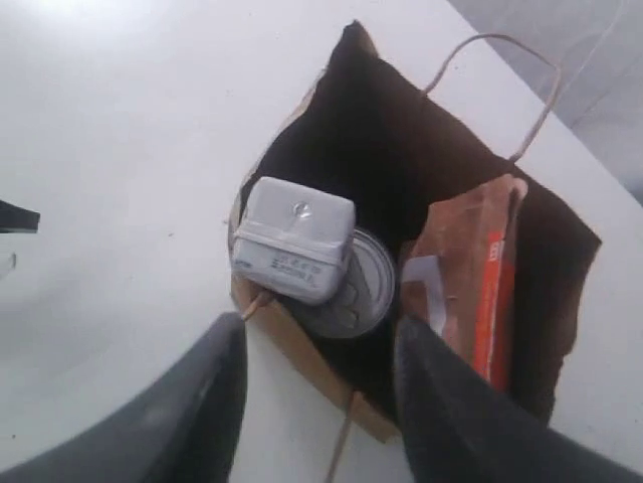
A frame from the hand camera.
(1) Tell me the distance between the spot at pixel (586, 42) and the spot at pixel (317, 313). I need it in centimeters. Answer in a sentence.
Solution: The direct distance between the spot at pixel (586, 42) and the spot at pixel (317, 313) works out to 62.8 centimeters.
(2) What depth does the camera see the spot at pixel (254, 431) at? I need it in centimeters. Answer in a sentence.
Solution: From the viewpoint of this photo, the spot at pixel (254, 431) is 45.6 centimeters away.
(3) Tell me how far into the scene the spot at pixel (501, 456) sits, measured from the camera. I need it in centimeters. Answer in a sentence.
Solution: In camera coordinates, the spot at pixel (501, 456) has a depth of 6.5 centimeters.
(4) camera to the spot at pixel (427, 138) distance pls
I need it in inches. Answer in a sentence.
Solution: Along the camera's viewing axis, the spot at pixel (427, 138) is 13.4 inches out.
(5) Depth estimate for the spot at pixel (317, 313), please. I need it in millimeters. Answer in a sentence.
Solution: In camera coordinates, the spot at pixel (317, 313) has a depth of 308 millimeters.
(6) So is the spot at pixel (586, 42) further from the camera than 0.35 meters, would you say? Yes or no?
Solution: yes
